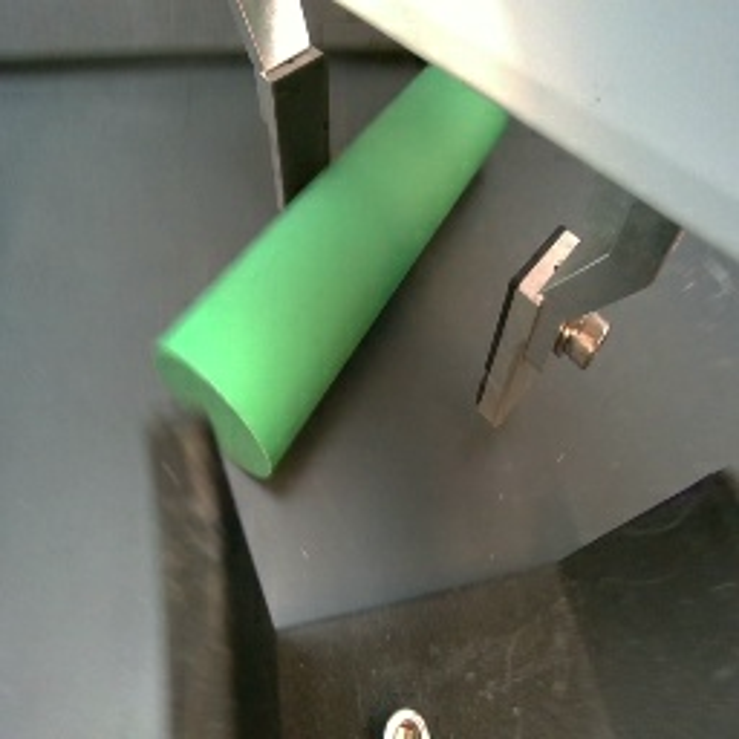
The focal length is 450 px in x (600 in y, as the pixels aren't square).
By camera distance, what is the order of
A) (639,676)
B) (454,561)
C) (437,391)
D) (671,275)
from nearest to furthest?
1. (639,676)
2. (454,561)
3. (437,391)
4. (671,275)

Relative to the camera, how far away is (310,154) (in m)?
0.16

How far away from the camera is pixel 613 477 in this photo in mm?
132

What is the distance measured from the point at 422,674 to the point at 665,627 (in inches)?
2.02

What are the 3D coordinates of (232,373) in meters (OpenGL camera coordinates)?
(-0.031, 0.000, -0.108)

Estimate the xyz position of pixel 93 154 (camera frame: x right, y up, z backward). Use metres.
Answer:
(-0.114, 0.070, -0.192)

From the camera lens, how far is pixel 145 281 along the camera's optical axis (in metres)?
0.16

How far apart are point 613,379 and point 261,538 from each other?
11.9 centimetres

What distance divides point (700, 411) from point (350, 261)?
0.12 metres

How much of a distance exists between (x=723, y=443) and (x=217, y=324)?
0.15 metres

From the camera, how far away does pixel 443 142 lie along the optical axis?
0.527ft

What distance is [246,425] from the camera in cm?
10.7

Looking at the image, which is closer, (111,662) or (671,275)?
(111,662)

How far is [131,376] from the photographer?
140 mm

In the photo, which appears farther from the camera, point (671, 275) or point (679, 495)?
point (671, 275)

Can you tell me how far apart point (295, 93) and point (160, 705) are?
0.435 ft

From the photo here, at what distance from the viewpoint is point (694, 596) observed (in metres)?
0.09

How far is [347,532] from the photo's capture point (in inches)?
4.75

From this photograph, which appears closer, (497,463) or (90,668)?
(90,668)

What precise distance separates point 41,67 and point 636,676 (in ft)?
0.95

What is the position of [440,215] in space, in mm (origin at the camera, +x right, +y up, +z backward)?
(28, 42, -161)

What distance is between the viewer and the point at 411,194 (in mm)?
149

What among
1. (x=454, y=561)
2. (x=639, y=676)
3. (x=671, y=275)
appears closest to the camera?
(x=639, y=676)
